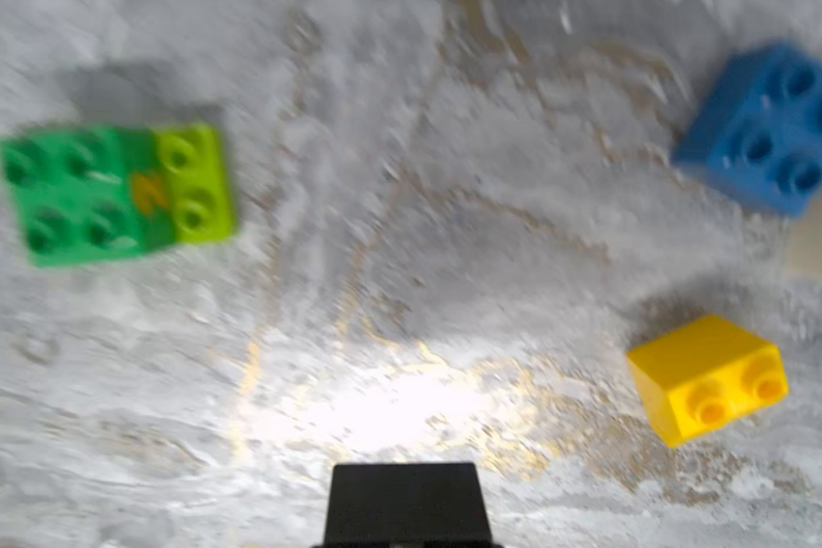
the lime brick seen at (188, 146) measured width = 2 centimeters
the lime brick seen at (188, 146) depth estimate = 13 centimeters
